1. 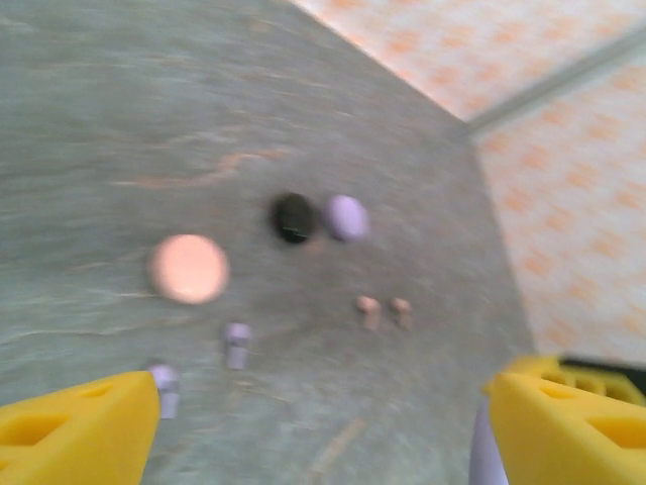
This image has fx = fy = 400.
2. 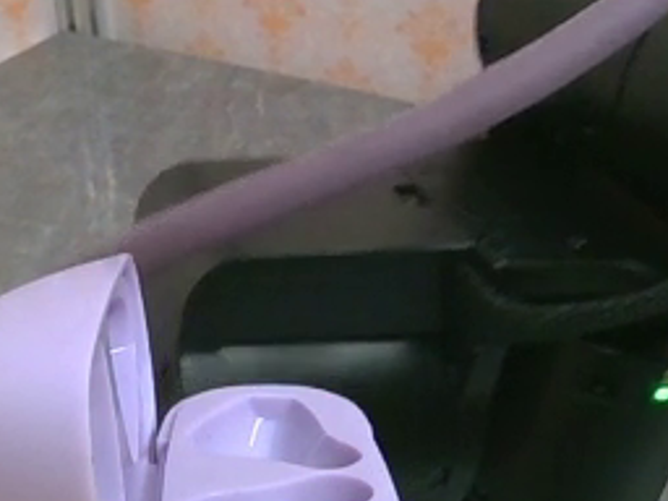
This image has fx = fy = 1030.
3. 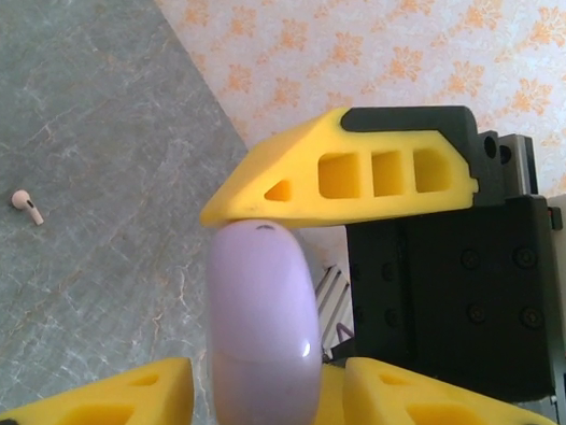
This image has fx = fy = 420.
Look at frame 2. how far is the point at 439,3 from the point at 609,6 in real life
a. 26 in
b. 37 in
a
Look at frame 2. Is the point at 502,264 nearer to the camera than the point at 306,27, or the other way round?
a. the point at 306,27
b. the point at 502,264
b
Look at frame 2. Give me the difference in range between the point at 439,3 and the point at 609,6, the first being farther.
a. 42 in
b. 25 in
b
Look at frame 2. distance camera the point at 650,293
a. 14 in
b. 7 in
b
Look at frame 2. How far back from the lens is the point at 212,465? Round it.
3 in.
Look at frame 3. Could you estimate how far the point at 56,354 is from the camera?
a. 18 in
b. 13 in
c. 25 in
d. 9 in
b
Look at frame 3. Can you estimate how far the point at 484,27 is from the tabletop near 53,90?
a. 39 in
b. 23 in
b
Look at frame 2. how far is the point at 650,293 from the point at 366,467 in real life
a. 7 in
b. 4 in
b
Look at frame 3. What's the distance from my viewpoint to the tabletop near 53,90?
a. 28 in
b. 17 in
b
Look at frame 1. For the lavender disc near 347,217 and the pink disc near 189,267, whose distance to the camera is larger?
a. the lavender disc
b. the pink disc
a
